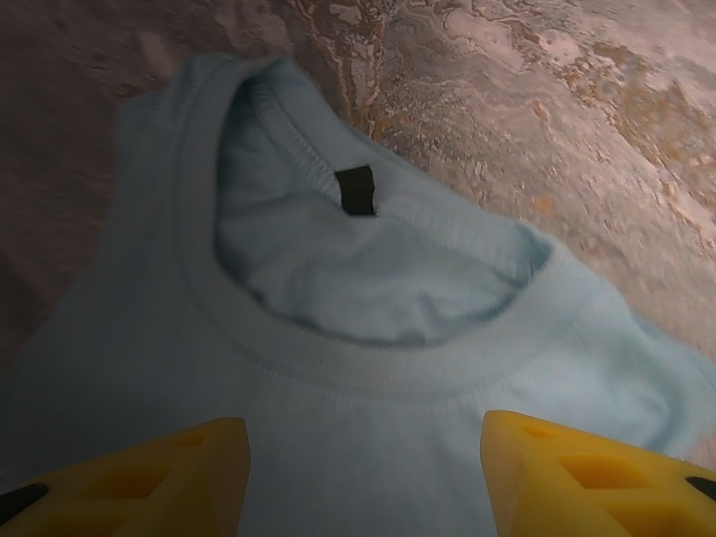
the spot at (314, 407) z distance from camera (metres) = 0.166
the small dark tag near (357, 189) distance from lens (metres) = 0.164
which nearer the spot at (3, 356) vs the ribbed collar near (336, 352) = ribbed collar near (336, 352)
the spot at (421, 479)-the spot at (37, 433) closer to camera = spot at (421, 479)
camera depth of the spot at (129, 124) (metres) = 0.194
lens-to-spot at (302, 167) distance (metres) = 0.175
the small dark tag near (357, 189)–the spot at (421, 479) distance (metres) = 0.109
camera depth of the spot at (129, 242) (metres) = 0.184
